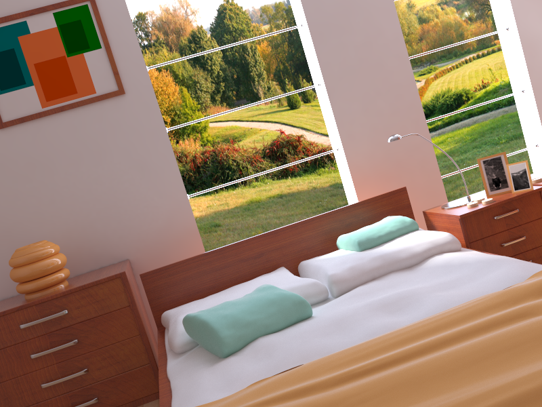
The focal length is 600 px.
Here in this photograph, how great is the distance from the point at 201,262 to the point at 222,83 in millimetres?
2681

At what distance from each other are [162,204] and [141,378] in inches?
35.2

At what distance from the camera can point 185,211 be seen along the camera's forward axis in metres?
3.17

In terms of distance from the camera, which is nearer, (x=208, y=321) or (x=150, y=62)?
(x=208, y=321)

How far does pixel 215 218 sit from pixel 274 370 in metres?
3.48

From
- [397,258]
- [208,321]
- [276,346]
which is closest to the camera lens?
[276,346]

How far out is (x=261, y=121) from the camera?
17.5 feet

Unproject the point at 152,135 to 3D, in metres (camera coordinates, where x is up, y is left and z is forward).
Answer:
(0.35, 0.62, 3.12)

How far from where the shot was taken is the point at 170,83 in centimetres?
516

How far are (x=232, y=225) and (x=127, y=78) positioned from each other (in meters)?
2.42

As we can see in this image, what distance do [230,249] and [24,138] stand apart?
1.18 m

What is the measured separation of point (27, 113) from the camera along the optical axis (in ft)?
9.82

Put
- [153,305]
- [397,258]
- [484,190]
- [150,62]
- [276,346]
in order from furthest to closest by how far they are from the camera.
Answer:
[150,62], [484,190], [153,305], [397,258], [276,346]

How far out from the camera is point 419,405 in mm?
1353

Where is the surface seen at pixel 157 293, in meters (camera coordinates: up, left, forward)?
(-0.44, 0.55, 2.91)

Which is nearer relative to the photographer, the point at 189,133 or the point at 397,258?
the point at 397,258

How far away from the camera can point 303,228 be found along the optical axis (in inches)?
120

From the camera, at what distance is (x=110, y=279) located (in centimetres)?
271

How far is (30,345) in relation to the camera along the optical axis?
2659 mm

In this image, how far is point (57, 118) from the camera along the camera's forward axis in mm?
3026

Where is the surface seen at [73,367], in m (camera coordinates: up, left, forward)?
(-0.74, 0.90, 2.70)

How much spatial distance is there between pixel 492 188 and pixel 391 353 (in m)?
1.54

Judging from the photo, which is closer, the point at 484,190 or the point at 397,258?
the point at 397,258
